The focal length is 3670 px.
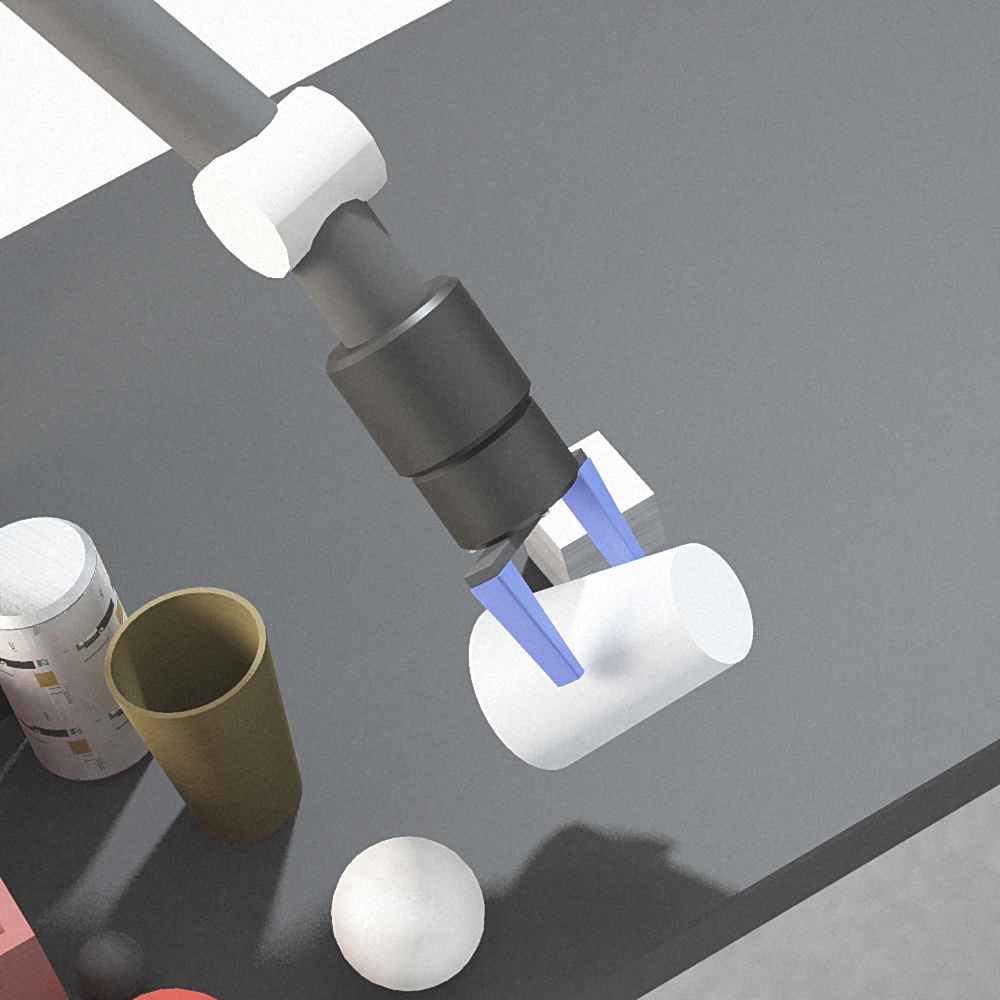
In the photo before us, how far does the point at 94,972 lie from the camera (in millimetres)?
1623

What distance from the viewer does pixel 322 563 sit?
179.2cm

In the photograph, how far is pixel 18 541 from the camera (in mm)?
1674

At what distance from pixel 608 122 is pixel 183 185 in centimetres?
23.6

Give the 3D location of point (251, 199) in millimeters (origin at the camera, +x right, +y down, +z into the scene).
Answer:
(-100, -121, 1480)

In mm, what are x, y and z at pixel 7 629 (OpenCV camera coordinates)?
(-221, 58, 1645)

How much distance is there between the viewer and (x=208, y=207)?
1.516m

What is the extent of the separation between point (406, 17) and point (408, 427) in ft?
5.615

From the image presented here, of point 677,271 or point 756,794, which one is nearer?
point 756,794

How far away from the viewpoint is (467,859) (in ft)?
5.426

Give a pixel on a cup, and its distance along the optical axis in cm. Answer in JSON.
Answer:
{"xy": [224, 737], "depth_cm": 162.1}

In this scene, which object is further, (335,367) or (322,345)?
(322,345)

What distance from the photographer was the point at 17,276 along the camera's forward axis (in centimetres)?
197.9

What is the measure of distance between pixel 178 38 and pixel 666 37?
1.756ft

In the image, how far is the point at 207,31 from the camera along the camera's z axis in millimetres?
3224

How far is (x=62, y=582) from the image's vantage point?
165.1 cm

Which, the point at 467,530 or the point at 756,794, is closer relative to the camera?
the point at 467,530

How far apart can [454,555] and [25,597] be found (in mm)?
230
